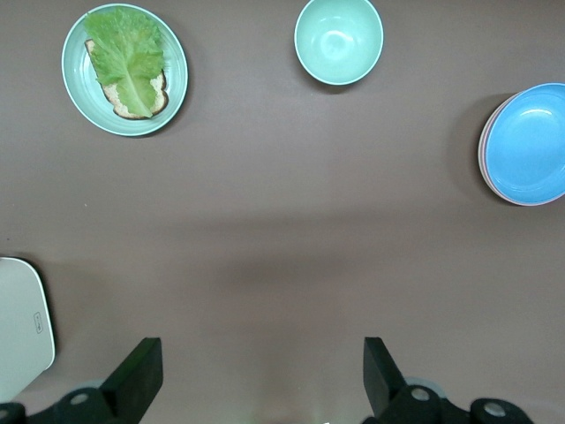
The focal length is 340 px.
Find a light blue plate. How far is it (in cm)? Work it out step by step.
Location: (524, 150)
Endpoints: (524, 91), (524, 205)
Span in the image = 205 - 91 = 114 px
Actual span: about 19.0 cm
Distance from the camera = focal length * actual span / span in the image = 340 * 19.0 / 114 = 56.7 cm
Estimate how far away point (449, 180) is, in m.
0.609
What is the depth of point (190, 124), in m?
0.585
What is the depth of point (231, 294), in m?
0.646
